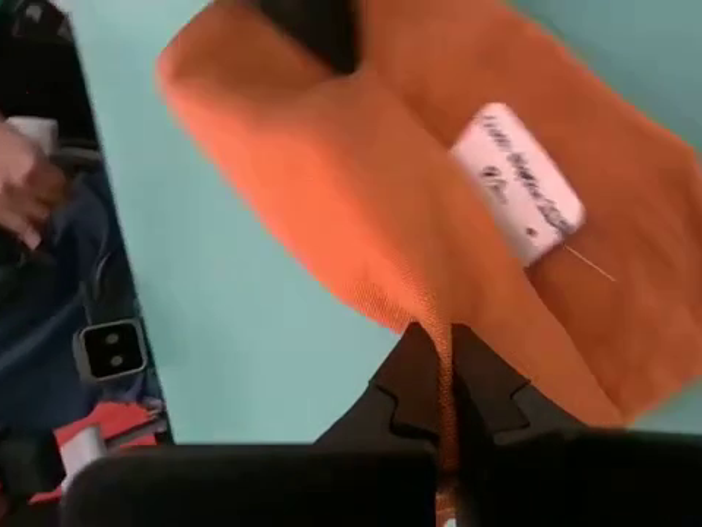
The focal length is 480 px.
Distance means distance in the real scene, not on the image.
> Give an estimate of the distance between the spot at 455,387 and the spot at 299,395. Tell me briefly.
Close to 199 mm.
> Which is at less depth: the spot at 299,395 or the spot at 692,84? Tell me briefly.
The spot at 692,84 sits closer.
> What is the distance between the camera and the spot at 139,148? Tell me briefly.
It's about 391 mm away.
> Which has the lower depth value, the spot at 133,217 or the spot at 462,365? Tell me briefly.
Looks like the spot at 462,365.
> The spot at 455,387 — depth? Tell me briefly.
Its depth is about 77 mm.
